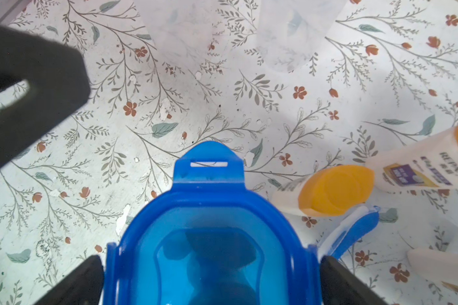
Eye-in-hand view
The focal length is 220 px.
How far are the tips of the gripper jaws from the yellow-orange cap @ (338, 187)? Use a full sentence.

The distance separating the yellow-orange cap @ (338, 187) from the fingertips is 8.1cm.

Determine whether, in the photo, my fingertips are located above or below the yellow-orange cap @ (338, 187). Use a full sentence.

The fingertips appear below the yellow-orange cap @ (338, 187) in the photo.

